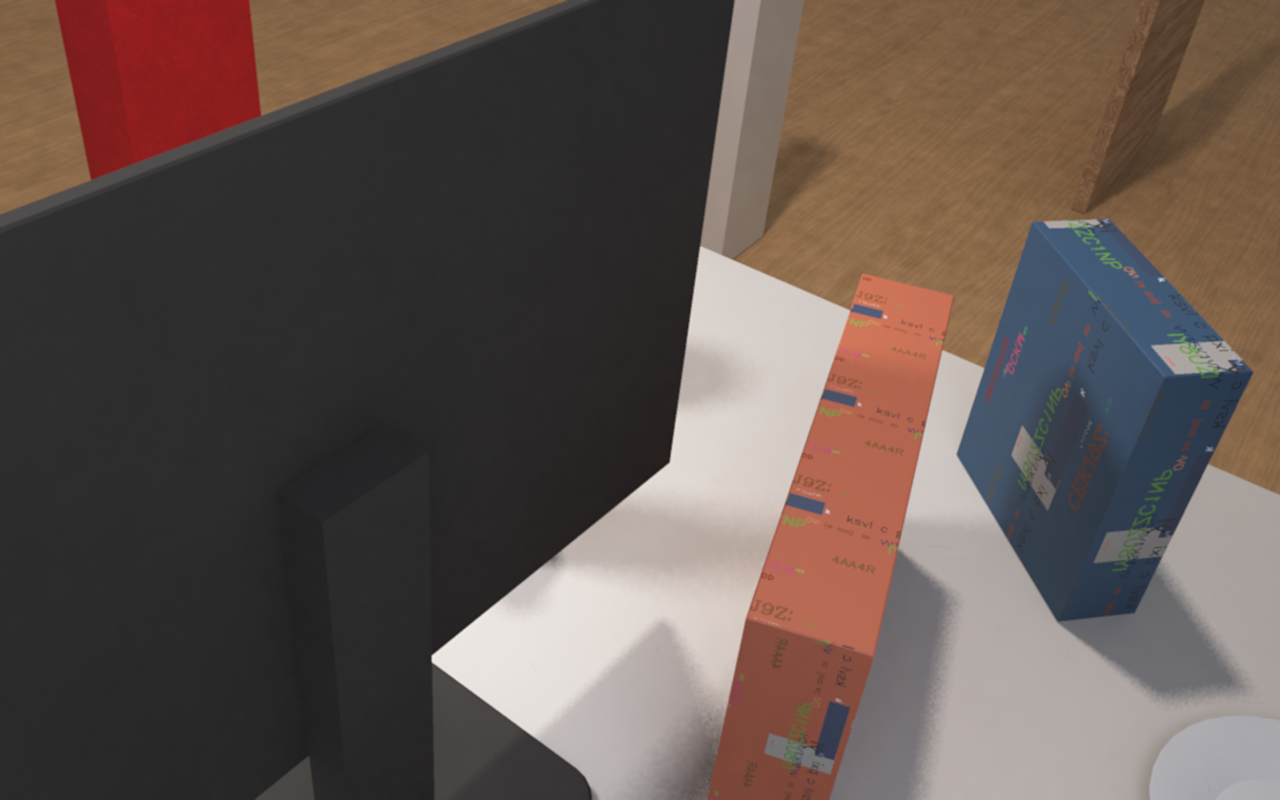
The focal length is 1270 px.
Less than 70 inches between the lens and the point at (1085, 455)?
A) No
B) Yes

B

What's the depth of the box at pixel (1096, 416) in this frame?
A) 7 inches
B) 31 inches
C) 68 inches
D) 14 inches

B

From the camera, how far is the point at (812, 547)?
A) 11 inches
B) 23 inches

B

From this vantage point, how far off is the point at (1263, 295)?
A) 104 inches
B) 73 inches

A

depth from camera for the point at (817, 62)
A) 368 inches
B) 186 inches
C) 132 inches
D) 262 inches

C

Could you check which is nearer to the camera, the point at (390, 782) or the point at (416, 51)?
A) the point at (390, 782)
B) the point at (416, 51)

A

From where this photo was taken, how far away is the point at (812, 513)?
A) 46 inches
B) 88 inches
C) 24 inches

C

